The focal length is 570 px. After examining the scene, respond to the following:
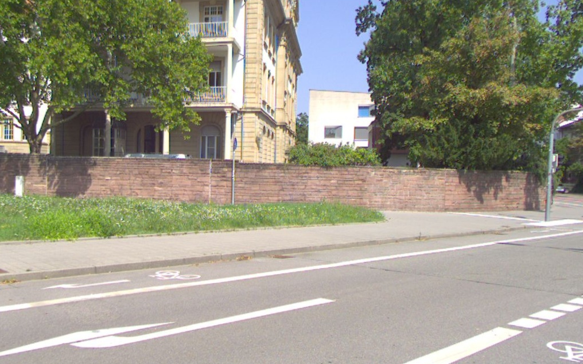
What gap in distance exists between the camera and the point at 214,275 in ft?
30.8

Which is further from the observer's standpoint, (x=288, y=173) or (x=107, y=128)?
(x=107, y=128)

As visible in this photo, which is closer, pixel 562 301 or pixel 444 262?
pixel 562 301

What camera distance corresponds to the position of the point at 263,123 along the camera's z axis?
43644 millimetres

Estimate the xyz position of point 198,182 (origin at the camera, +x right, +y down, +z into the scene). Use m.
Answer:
(-4.81, 0.00, 29.08)

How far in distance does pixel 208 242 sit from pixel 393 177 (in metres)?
20.1

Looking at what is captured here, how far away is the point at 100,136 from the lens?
131ft

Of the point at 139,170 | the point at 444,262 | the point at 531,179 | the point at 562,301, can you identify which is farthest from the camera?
the point at 531,179

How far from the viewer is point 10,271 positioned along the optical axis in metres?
8.09

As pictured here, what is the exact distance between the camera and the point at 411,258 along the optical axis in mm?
12778

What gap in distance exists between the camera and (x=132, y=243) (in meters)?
11.8

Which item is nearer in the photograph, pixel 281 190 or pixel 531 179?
pixel 281 190

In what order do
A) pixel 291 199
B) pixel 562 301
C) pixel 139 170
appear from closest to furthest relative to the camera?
pixel 562 301, pixel 291 199, pixel 139 170

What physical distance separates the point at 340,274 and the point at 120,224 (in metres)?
6.04

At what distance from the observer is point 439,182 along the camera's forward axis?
108 feet

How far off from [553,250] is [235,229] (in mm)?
7856

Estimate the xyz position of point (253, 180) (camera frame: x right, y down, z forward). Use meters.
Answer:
(-2.00, -0.05, 29.36)

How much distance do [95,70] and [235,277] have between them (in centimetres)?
2213

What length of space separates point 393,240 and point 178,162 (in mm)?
15318

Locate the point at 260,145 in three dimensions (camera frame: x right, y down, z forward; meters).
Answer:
(-2.37, -2.60, 42.02)

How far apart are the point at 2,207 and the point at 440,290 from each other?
13640 millimetres

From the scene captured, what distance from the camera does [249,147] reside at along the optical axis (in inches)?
1638

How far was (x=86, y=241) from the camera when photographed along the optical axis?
38.7 feet
